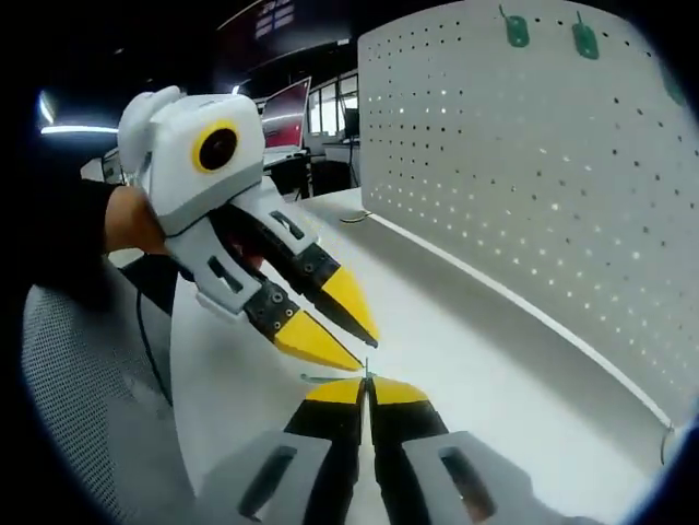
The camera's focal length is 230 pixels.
Question: Distance from the pegboard located at [546, 164] to the white table located at [459, 328]?
Answer: About 0.191 meters.

Question: how far away is the point at [339, 85] from the camera in this shot
Answer: About 3.964 meters.

Question: What depth does the camera see the pegboard located at [546, 164] at?
Answer: About 0.154 meters.

Question: Is the distance from the camera to the white table located at [459, 328] smaller than the distance from the camera to the point at [211, 247]? Write 1 for yes and 0 for no.
Answer: 0

Question: Are the camera and the point at [309, 140] more than 5.8 meters apart? Write 1 for yes and 0 for no.
Answer: 0

